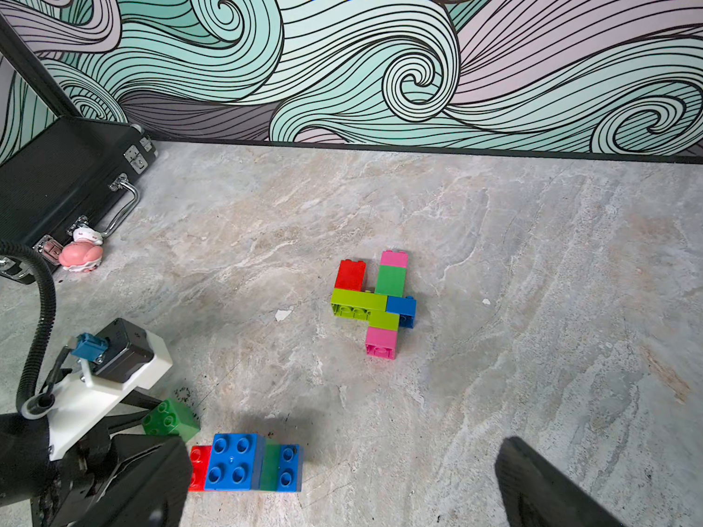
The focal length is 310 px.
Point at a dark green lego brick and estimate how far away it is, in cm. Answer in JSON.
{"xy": [170, 418], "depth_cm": 32.0}
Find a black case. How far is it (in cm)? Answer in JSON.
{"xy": [49, 187], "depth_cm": 49.5}
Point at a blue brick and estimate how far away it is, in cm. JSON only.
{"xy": [236, 457], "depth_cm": 21.5}
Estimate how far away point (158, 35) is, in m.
0.54
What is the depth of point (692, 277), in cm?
37.5
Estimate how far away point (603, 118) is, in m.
0.47
